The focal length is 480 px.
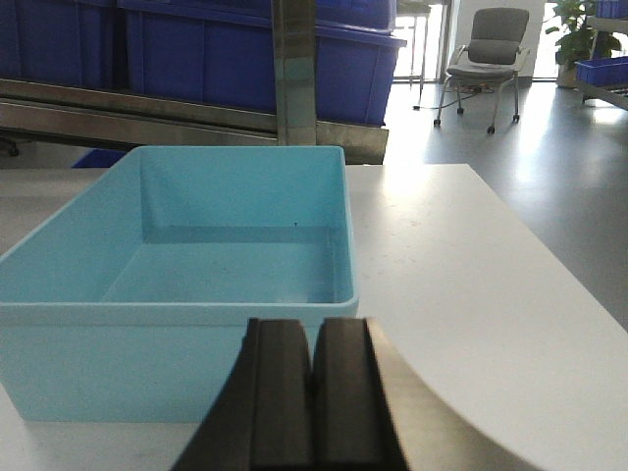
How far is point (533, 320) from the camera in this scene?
44.3cm

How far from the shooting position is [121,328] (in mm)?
291

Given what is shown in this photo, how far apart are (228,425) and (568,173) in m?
2.677

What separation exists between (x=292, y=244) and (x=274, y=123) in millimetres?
325

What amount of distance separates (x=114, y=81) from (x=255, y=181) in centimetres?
43.0

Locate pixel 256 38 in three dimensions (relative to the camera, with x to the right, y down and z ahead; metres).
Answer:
(-0.091, -0.293, 0.791)

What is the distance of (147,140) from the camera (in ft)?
2.673

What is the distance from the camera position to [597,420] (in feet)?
1.119

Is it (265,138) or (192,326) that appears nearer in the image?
(192,326)

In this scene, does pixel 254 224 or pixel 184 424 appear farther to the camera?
pixel 254 224

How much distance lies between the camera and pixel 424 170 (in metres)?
0.802

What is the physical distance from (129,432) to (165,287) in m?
0.174

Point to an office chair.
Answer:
(486, 54)

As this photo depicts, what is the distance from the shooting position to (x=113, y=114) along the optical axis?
80.7 cm

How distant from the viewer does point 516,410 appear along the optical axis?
35.1 cm

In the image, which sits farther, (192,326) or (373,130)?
(373,130)

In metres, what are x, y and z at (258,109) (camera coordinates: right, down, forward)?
(-0.093, -0.188, 0.831)

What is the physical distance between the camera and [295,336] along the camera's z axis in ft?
0.342
